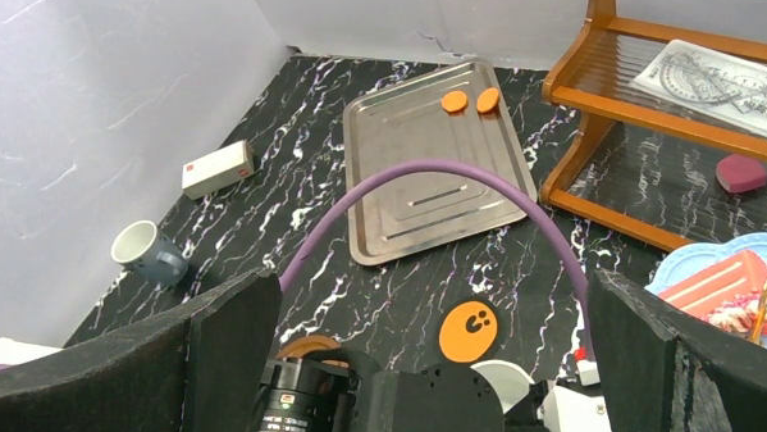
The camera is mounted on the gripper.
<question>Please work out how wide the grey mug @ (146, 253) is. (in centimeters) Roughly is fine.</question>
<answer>approx. 6 cm</answer>
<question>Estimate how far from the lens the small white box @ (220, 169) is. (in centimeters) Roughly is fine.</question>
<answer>approx. 89 cm</answer>
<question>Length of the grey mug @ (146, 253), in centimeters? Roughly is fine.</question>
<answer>approx. 10 cm</answer>
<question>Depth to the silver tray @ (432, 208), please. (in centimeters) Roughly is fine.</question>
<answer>approx. 76 cm</answer>
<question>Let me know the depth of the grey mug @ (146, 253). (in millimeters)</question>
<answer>approx. 744 mm</answer>
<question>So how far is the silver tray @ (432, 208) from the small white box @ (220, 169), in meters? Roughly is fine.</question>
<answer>approx. 0.37 m</answer>
